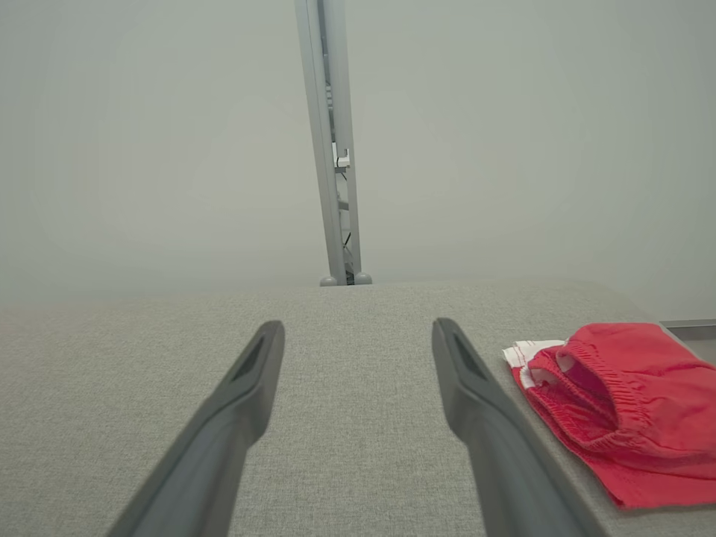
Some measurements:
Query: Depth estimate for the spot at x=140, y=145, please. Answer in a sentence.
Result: The camera depth at the spot at x=140, y=145 is 70.1 cm.
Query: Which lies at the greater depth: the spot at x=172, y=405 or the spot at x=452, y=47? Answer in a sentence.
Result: Given the spot at x=172, y=405 and the spot at x=452, y=47, the farther one from the lens is the spot at x=452, y=47.
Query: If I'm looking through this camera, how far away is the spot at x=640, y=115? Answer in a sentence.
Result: The range from the camera to the spot at x=640, y=115 is 67.3 cm.
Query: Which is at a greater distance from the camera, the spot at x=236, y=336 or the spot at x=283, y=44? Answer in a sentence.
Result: Of the spot at x=236, y=336 and the spot at x=283, y=44, the one farther from the camera is the spot at x=283, y=44.
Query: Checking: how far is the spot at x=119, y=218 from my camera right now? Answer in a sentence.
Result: Along the camera's viewing axis, the spot at x=119, y=218 is 75.8 cm out.
